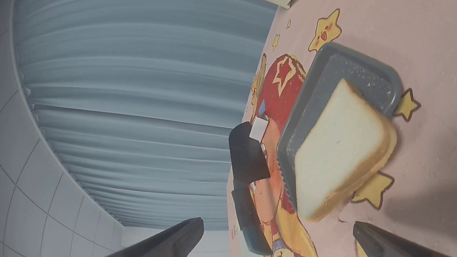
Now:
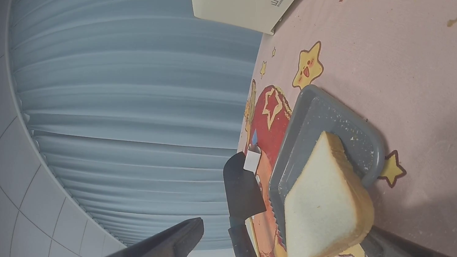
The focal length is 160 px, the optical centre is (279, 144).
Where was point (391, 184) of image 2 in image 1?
[407, 119]
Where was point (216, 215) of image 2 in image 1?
[214, 196]
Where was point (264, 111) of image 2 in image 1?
[275, 80]
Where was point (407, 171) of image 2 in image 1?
[421, 103]
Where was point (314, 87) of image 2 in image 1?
[334, 44]
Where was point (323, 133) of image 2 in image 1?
[341, 80]
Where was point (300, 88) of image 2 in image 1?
[316, 50]
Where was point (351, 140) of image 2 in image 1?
[368, 86]
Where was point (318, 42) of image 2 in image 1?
[337, 9]
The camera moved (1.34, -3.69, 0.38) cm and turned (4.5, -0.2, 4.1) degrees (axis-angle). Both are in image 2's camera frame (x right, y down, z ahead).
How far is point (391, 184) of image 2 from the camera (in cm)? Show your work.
Same point in image 1: (407, 119)
Lens distortion: too large to triangulate
Estimated depth ≈ 7.7 cm
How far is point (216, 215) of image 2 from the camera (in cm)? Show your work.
Same point in image 1: (214, 196)
Lens distortion: too large to triangulate
Estimated depth ≈ 191.0 cm
